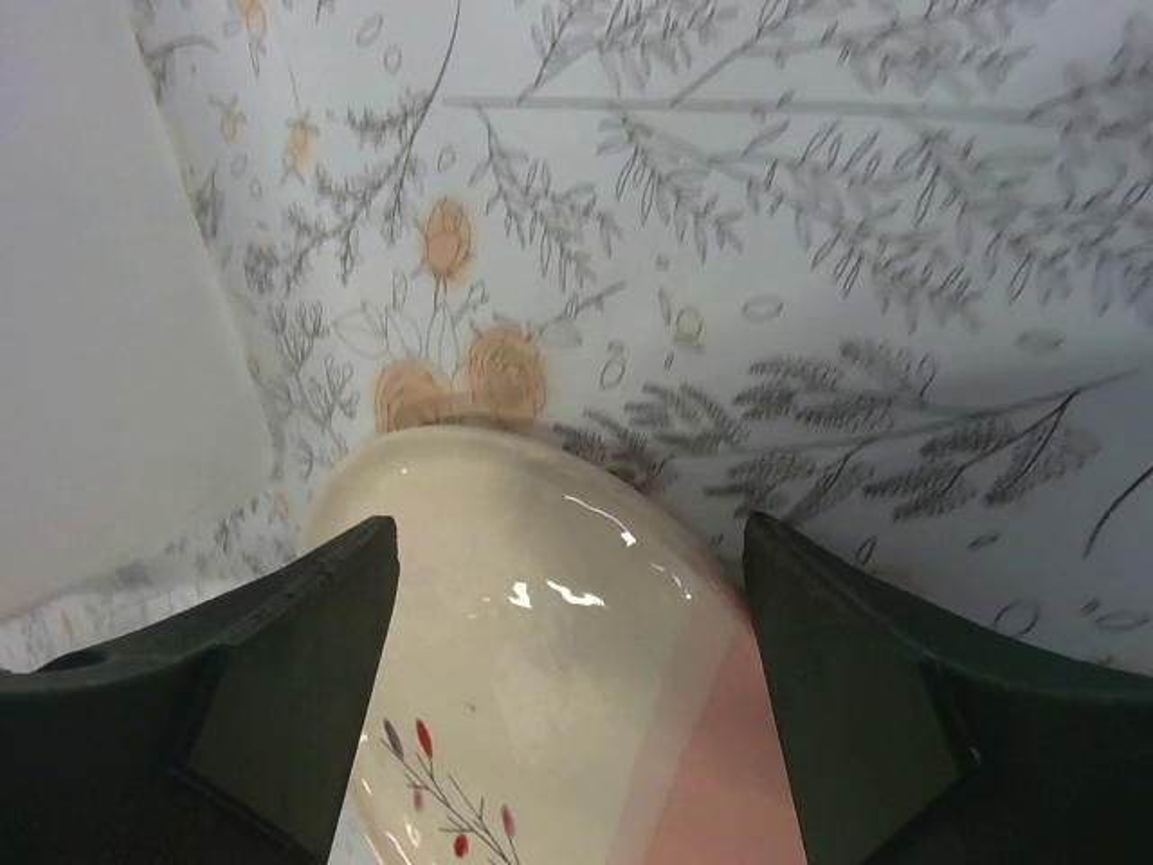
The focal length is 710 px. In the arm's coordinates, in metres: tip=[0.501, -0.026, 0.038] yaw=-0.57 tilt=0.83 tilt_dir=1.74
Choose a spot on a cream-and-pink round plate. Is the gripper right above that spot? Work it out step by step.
Cream-and-pink round plate: at (570, 712)
Spot straight below the gripper: (619, 505)
Offset right in the picture ≈ -0.015 m
Offset up in the picture ≈ -0.064 m
Picture right, in the arm's axes = (cos(yaw), sin(yaw)) = (cos(-0.57), sin(-0.57)) = (0.842, -0.540)
Picture up, in the arm's axes = (-sin(yaw), cos(yaw)) = (0.540, 0.842)
Move = offset right × picture right + offset up × picture up = -0.015 × (0.842, -0.540) + (-0.064) × (0.540, 0.842) = (-0.047, -0.046) m
Target = tip + move = (0.501, -0.026) + (-0.047, -0.046) = (0.454, -0.072) m
Length of the move = √((-0.047)² + (-0.046)²) = 0.066 m
Lined up (within 0.02 m)? 0.066 ≥ 0.02, so no
